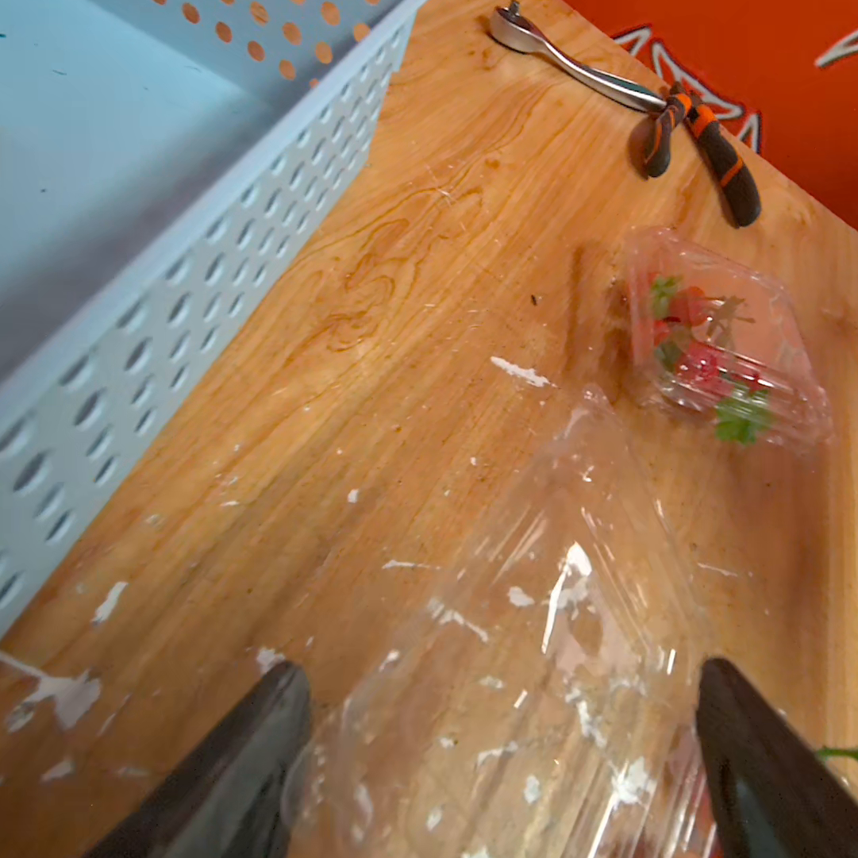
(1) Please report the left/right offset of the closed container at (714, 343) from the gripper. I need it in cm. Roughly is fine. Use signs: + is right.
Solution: +9
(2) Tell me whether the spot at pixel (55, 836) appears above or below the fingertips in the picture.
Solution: below
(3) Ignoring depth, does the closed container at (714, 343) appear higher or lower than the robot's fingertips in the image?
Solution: higher
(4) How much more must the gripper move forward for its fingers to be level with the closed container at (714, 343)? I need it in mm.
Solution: 154
